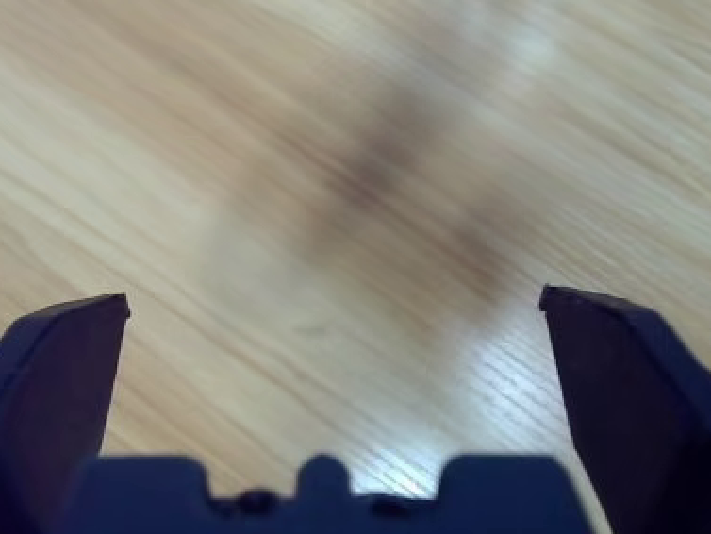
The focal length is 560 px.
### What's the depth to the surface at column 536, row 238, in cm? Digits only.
21.7

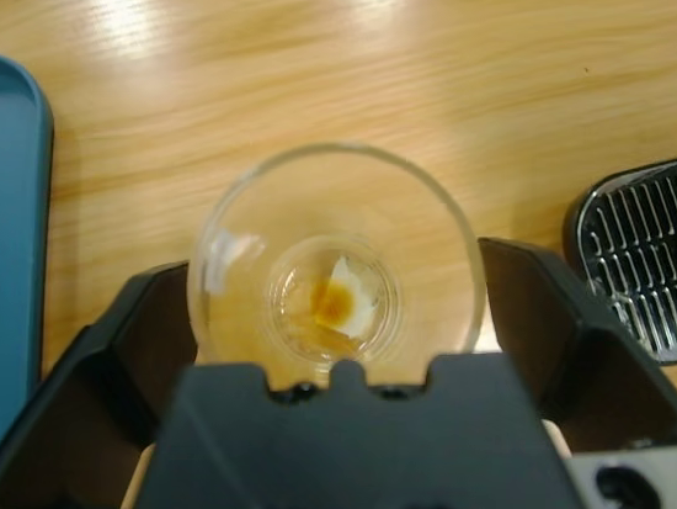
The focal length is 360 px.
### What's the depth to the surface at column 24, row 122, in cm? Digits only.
17.3

